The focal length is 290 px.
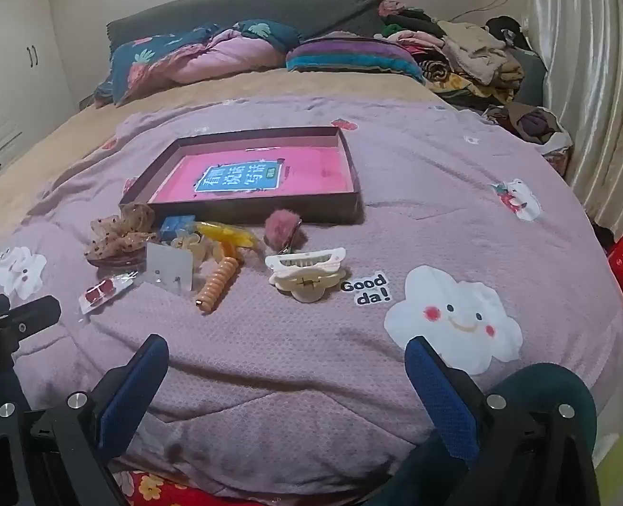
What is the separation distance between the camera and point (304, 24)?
160.4 centimetres

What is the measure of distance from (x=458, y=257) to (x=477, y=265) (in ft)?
0.081

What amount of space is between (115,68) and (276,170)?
1.405 metres

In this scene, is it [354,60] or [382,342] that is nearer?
[382,342]

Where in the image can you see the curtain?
(598, 87)

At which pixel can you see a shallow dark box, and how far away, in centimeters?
[174, 148], 46.9 centimeters

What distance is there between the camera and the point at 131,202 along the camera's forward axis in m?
0.347

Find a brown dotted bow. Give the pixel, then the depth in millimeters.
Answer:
(122, 230), 306 millimeters

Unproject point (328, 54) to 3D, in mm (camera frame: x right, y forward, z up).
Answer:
(97, 1086, 885)

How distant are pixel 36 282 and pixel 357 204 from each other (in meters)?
0.470

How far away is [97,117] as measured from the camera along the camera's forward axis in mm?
1006

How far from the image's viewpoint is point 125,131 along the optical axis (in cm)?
63.4

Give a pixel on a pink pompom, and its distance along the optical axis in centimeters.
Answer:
(284, 228), 29.8 centimeters

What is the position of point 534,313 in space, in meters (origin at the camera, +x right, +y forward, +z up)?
(0.244, 0.245, -0.063)

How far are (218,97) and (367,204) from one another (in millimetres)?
807

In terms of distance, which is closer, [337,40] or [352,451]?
[352,451]

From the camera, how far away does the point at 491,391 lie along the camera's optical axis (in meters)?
0.204

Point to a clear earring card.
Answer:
(169, 261)

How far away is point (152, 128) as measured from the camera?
24.71 inches

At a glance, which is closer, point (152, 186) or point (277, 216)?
point (277, 216)

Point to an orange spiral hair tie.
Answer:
(218,286)

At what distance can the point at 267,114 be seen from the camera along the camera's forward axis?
62.9 cm

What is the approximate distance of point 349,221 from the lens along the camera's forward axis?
0.338m
